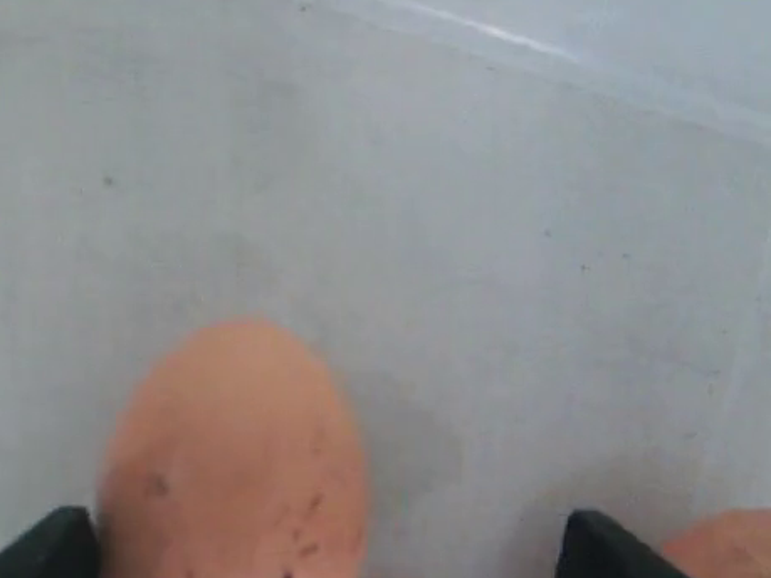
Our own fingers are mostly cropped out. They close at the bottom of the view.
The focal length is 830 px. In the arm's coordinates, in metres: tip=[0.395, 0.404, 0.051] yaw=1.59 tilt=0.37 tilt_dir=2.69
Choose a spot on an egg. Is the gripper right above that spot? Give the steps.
Egg: pixel (230, 508)
Going straight down, the gripper lands at: (330, 560)
Error right in the image ≈ -0.015 m
Error up in the image ≈ 0.008 m
Image right, in the arm's axes = (cos(yaw), sin(yaw)) = (cos(1.59), sin(1.59)) = (-0.019, 1.000)
Image up, in the arm's axes = (-sin(yaw), cos(yaw)) = (-1.000, -0.019)
Move = error right * image right + error up * image up = -0.015 * (-0.019, 1.000) + 0.008 * (-1.000, -0.019) = (-0.008, -0.015) m
Goal = tip + move = (0.395, 0.404) + (-0.008, -0.015) = (0.387, 0.389) m
Length of the move = sqrt((-0.008)^2 + (-0.015)^2) = 0.017 m
Lined up (within 0.02 m)? 0.017 < 0.02, so yes
